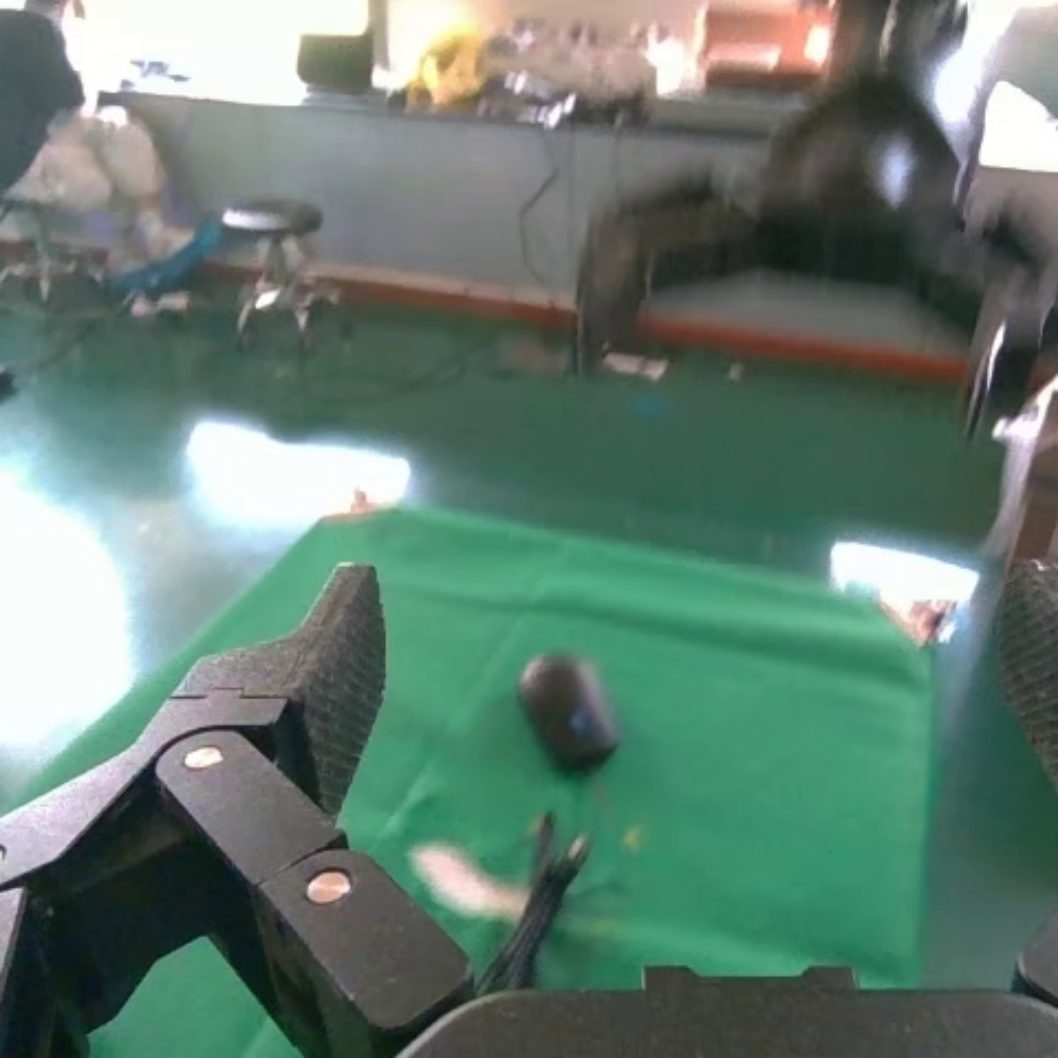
Give your best guess for how wide the mouse near x=558, y=688 is. Give it in centimeters. Answer in JSON.
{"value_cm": 5.9}
How far from the camera would you say the mouse near x=558, y=688 is? Give it in centimeters. Answer in JSON.
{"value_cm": 72.7}
Please estimate the real-world length of the mouse near x=558, y=688, taking its longest visible dimension. Give it in centimeters. Answer in JSON.
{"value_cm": 9.6}
